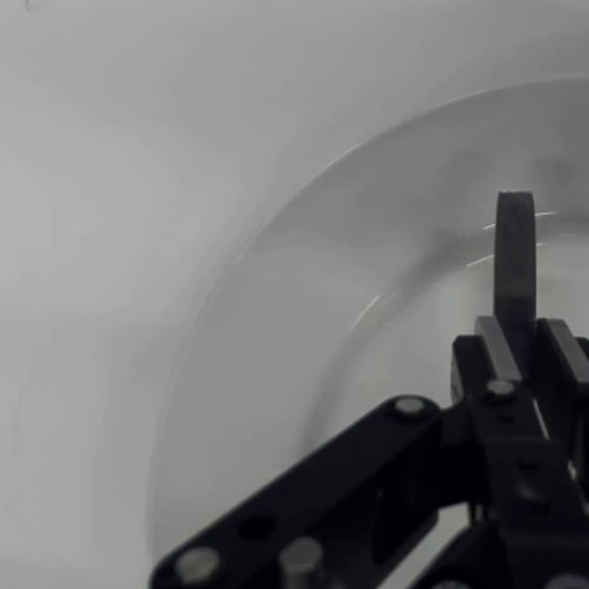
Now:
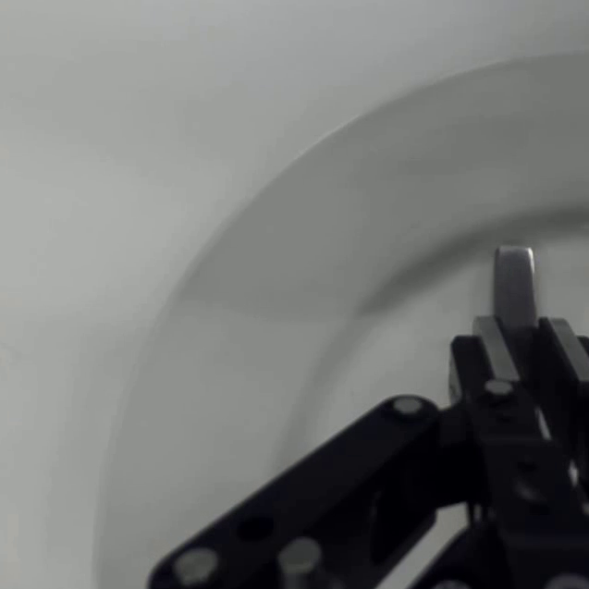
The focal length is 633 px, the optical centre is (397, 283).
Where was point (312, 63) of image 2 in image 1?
[312, 85]
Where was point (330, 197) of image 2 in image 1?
[337, 215]
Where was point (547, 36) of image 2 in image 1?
[526, 56]
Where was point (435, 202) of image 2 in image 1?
[430, 215]
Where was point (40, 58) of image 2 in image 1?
[59, 86]
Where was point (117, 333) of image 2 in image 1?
[146, 338]
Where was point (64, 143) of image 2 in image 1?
[86, 165]
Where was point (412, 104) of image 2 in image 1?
[408, 130]
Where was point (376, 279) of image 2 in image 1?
[380, 286]
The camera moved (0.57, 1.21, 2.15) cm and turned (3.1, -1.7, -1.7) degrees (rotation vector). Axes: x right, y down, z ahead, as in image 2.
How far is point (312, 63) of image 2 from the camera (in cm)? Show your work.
Same point in image 1: (312, 85)
Lens distortion: small
With the camera's turn undone = (312, 85) rotated by (-3.1, 1.7, 1.7) degrees = (337, 121)
Disparity in y = 121 - 63 = 58 px
Pixels from centre = 121 - 283 = -162 px
Depth = (focal length * move down - pixels from centre * move ahead) / disparity = (633 * 1.21 - (-162) * 2.15) / 58 = (765.93 - (-348.3)) / 58 = 1114.23 / 58 = 19.2 cm
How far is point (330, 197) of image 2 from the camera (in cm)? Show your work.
Same point in image 1: (337, 215)
Lens distortion: small
With the camera's turn undone = (337, 215) rotated by (-3.1, 1.7, 1.7) degrees = (358, 248)
Disparity in y = 248 - 197 = 51 px
Pixels from centre = 248 - 283 = -35 px
Depth = (focal length * move down - pixels from centre * move ahead) / disparity = (633 * 1.21 - (-35) * 2.15) / 51 = (765.93 - (-75.25)) / 51 = 841.18 / 51 = 16.5 cm
